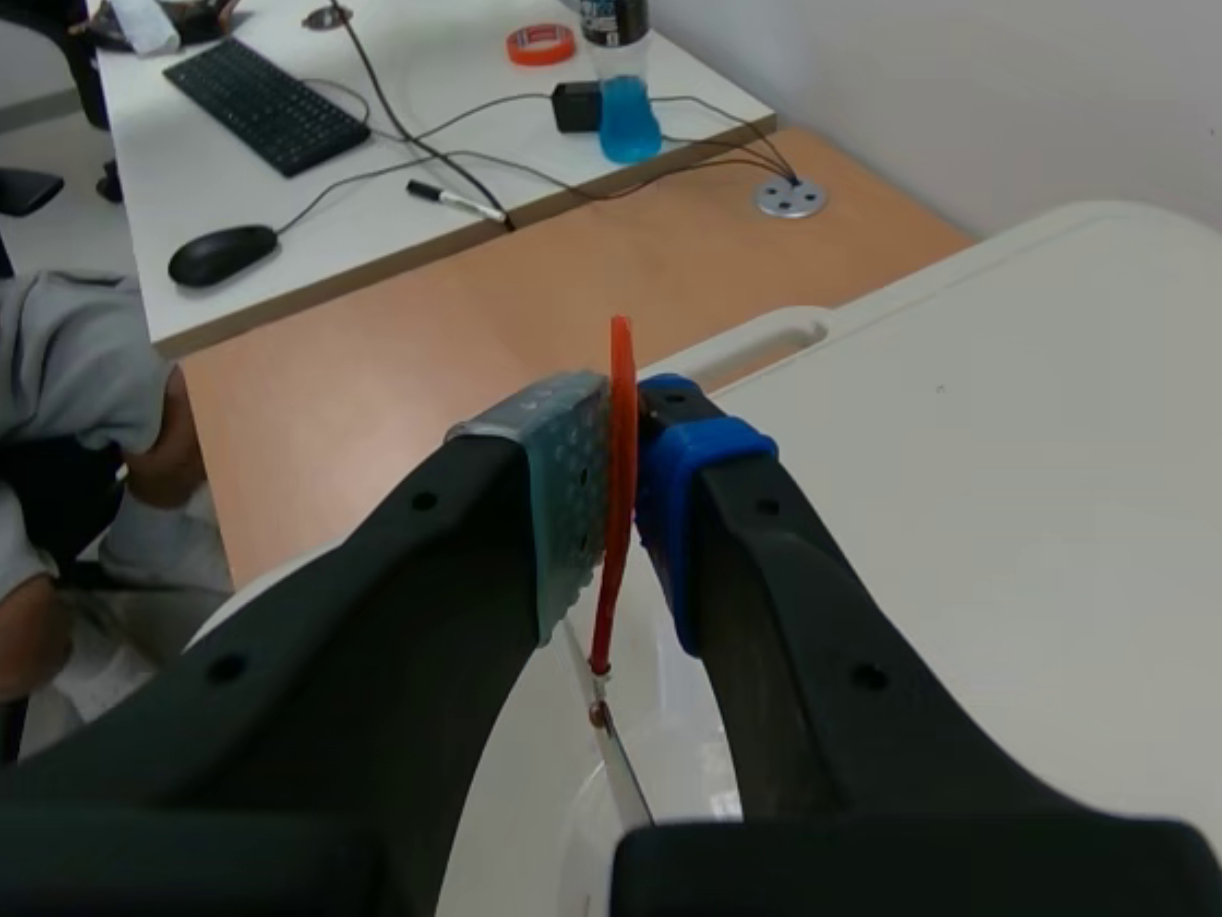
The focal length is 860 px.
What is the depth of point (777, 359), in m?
0.437
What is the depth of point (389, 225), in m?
0.892
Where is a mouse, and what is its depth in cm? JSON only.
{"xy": [223, 252], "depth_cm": 84.4}
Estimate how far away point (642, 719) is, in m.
0.296
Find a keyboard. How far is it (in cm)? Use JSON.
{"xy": [278, 114], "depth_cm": 105.8}
